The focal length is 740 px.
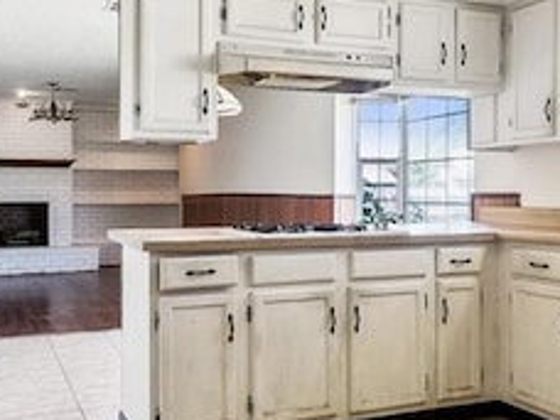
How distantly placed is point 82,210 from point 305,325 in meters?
8.74

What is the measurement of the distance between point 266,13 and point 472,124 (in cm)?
151

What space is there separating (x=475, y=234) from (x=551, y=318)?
535 mm

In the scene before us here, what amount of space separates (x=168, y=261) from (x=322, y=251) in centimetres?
70

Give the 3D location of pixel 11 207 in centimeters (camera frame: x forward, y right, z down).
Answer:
(1069, -383, -5)

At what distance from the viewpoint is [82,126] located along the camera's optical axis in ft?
37.0

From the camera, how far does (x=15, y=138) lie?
10591 mm

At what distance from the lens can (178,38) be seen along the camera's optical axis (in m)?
3.47

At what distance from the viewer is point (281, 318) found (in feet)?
10.7

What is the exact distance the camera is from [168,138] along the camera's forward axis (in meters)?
3.54

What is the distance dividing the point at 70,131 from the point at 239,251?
841cm

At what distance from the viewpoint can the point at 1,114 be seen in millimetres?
10559

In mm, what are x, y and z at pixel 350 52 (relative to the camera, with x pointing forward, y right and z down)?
(3807, 365, -820)

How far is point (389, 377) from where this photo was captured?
3.48 meters

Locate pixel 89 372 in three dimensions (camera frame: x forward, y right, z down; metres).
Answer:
(4.72, -1.19, 1.01)

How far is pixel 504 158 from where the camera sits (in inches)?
175

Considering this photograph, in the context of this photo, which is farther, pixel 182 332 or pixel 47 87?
pixel 47 87

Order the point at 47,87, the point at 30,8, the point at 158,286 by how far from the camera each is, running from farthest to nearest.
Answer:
the point at 47,87, the point at 30,8, the point at 158,286

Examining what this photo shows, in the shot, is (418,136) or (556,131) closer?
(556,131)

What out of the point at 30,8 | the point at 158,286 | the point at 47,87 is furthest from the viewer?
the point at 47,87

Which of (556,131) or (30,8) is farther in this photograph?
(30,8)

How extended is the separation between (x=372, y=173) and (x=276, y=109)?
163cm

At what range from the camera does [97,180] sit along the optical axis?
11483mm
